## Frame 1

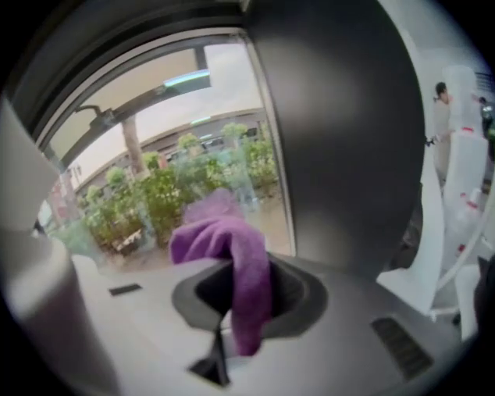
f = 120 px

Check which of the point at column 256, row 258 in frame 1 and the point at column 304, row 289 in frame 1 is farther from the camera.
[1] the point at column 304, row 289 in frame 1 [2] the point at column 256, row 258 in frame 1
[2] the point at column 256, row 258 in frame 1
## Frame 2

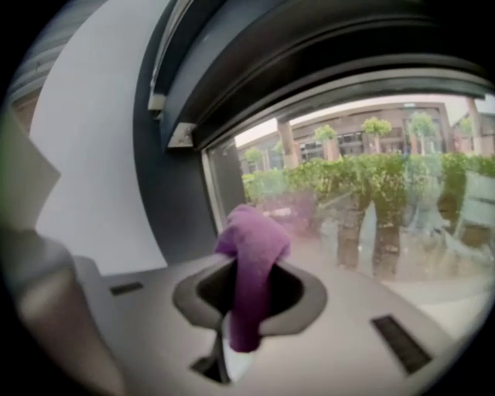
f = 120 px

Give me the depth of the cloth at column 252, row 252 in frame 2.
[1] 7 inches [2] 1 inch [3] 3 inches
[3] 3 inches
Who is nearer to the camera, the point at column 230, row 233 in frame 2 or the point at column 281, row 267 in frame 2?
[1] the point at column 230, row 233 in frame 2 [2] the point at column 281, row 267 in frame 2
[2] the point at column 281, row 267 in frame 2
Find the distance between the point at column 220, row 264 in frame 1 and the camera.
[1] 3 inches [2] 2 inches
[1] 3 inches
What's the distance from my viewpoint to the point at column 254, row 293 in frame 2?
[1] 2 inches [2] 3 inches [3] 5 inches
[2] 3 inches
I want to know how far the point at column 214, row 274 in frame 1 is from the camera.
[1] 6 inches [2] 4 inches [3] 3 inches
[3] 3 inches
